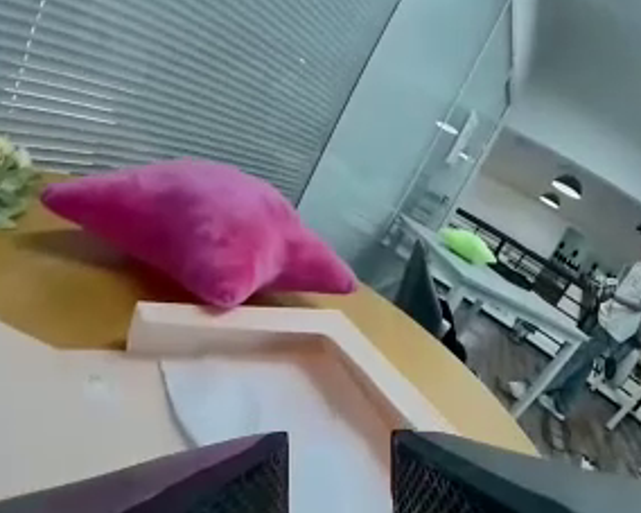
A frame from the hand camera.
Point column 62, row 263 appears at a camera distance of 34 cm.
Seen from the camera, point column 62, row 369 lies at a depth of 22 cm.
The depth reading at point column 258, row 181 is 45 cm.
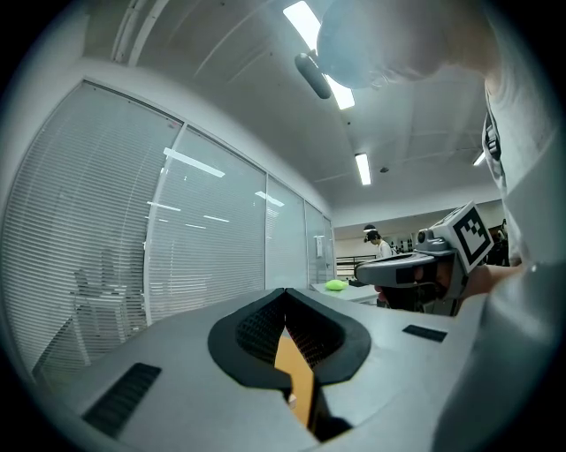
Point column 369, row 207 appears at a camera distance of 412 cm.
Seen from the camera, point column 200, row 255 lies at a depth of 100 cm.
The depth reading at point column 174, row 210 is 88 cm.
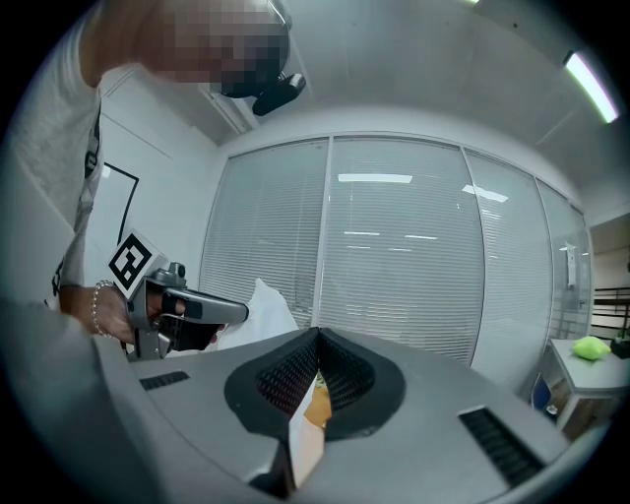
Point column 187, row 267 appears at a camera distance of 123 cm.
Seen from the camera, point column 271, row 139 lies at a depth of 134 cm.
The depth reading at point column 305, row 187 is 113 cm.
